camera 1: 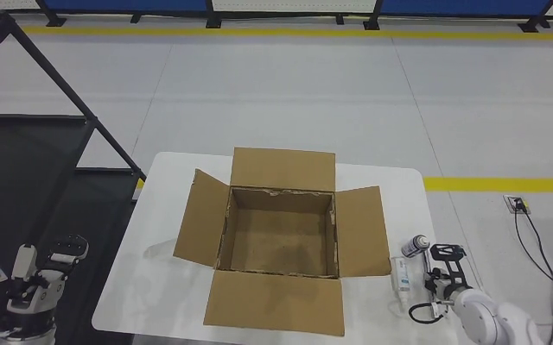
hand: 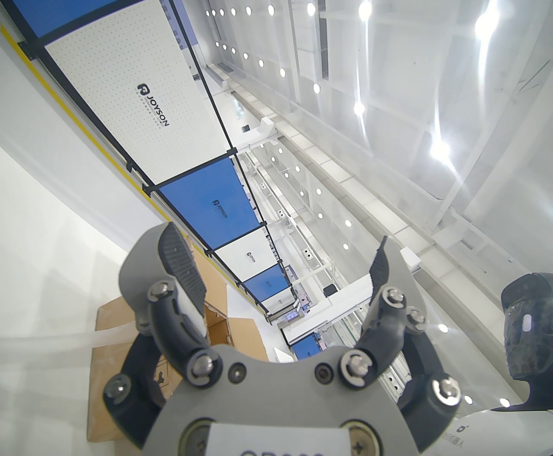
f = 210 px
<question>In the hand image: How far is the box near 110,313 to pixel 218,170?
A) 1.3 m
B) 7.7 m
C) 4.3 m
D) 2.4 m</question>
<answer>D)</answer>
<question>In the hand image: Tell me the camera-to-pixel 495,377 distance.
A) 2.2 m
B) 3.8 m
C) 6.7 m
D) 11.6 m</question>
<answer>B)</answer>
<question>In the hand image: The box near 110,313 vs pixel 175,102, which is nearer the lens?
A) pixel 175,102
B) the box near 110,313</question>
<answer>B)</answer>
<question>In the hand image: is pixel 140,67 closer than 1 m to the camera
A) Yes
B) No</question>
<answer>B)</answer>
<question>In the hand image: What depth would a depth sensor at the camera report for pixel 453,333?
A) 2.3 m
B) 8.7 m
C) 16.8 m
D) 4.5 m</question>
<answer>D)</answer>
